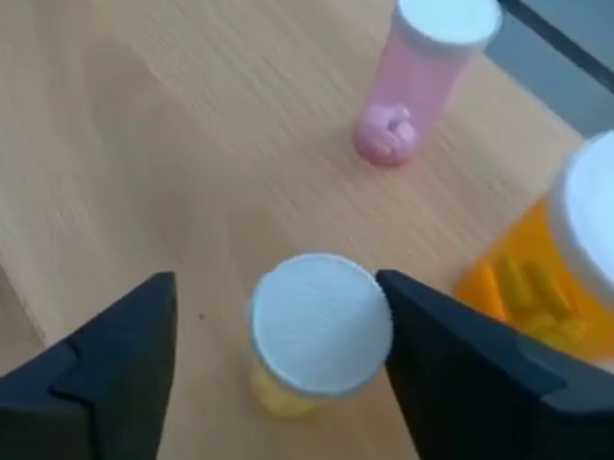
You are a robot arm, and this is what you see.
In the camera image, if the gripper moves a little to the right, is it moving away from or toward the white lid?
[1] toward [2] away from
[1] toward
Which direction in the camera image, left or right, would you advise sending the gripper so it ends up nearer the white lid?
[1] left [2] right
[2] right
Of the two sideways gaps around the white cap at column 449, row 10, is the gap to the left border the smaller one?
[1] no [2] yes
[1] no
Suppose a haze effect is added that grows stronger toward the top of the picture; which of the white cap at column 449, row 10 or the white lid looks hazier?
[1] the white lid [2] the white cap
[2] the white cap
